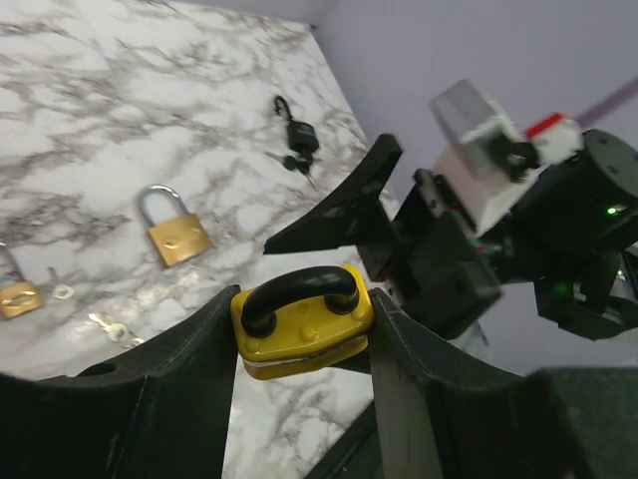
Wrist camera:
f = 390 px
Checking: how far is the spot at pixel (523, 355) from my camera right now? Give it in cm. 84.1 centimetres
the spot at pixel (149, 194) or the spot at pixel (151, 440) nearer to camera The spot at pixel (151, 440)
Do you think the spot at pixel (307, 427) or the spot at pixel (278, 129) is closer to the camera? The spot at pixel (307, 427)
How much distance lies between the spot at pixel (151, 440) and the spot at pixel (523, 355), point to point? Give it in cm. 93.1 centimetres
